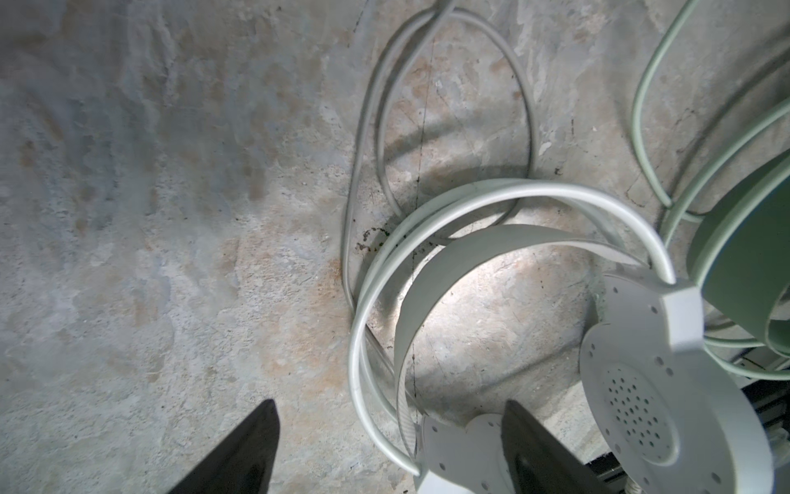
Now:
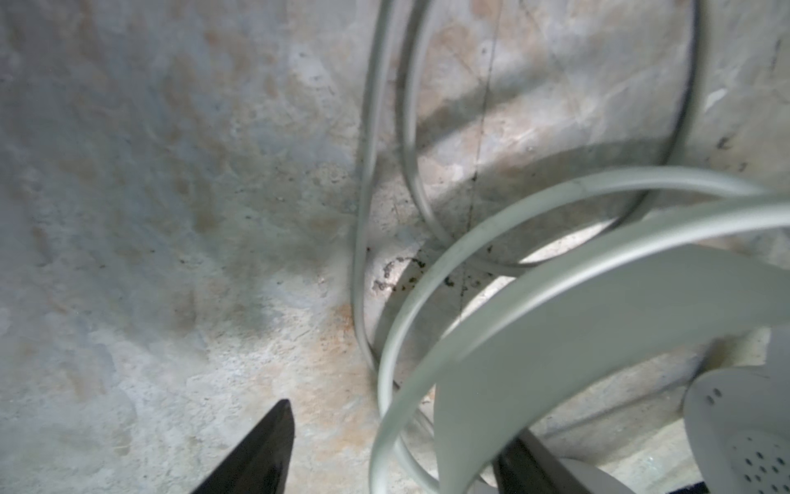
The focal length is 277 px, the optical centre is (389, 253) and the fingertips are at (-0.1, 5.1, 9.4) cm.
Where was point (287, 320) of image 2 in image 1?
[297, 268]
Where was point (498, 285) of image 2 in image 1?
[435, 251]
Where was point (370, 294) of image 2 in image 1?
[353, 252]
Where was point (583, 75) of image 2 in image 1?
[473, 129]
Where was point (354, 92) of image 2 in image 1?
[351, 127]
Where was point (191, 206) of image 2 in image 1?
[250, 184]
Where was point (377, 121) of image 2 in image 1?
[363, 143]
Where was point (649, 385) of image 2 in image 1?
[551, 345]
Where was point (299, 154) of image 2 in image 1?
[318, 158]
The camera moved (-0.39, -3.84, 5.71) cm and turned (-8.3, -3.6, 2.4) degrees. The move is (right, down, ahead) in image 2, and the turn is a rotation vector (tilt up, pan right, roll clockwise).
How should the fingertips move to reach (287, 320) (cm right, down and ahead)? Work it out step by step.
Same point in image 1: (297, 268)
Lens distortion: small
Without the rotation = (297, 268) rotated by (8.3, 3.6, -2.4) degrees = (316, 231)
Parallax in y = 231 - 320 = -89 px
Pixels from centre = 231 - 253 = -22 px
Depth = (focal length * move down - pixels from centre * move ahead) / parallax = (277 * (-3.84) - (-22) * 5.71) / (-89) = (-1063.68 - (-125.62)) / (-89) = -938.06 / (-89) = 10.5 cm
Right of the camera: about -3.8 cm
Down from the camera: about 2.4 cm
From the fingertips = (right, down, depth) - fingertips = (-3.8, 2.4, 10.5) - (-0.1, 5.1, 9.4) = (-3.7, -2.7, 1.1) cm
Is that point where the fingertips would close? no
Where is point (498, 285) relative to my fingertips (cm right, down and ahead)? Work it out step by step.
Same point in image 1: (435, 251)
Lens distortion: small
Without the rotation = (435, 251) rotated by (8.3, 3.6, -2.4) degrees = (453, 208)
Parallax in y = 208 - 285 = -77 px
Pixels from centre = 208 - 253 = -45 px
Depth = (focal length * move down - pixels from centre * move ahead) / parallax = (277 * (-3.84) - (-45) * 5.71) / (-77) = (-1063.68 - (-256.95)) / (-77) = -806.73 / (-77) = 10.5 cm
Right of the camera = (x - centre x) * depth / focal length = (498 - 389) * 10.5 / 277 = 4.1 cm
Down from the camera = (y - centre y) * depth / focal length = (285 - 253) * 10.5 / 277 = 1.2 cm
From the fingertips = (right, down, depth) - fingertips = (4.1, 1.2, 10.5) - (-0.1, 5.1, 9.4) = (4.2, -3.9, 1.1) cm
Is that point where the fingertips would close? no
